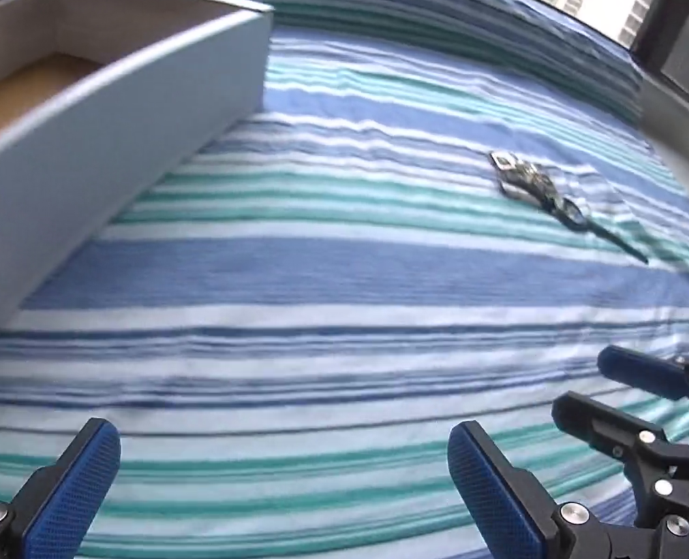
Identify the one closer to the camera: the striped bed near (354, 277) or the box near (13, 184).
the box
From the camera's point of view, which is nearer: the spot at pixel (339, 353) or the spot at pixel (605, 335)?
the spot at pixel (339, 353)
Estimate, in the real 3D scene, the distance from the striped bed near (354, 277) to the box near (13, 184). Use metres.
approx. 0.191m
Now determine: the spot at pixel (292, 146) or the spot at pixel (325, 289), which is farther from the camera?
the spot at pixel (292, 146)
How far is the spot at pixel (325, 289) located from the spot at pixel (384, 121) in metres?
approx. 0.207m
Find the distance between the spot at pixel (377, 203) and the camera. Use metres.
approx. 0.295m
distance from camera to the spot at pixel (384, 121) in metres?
approx. 0.370m
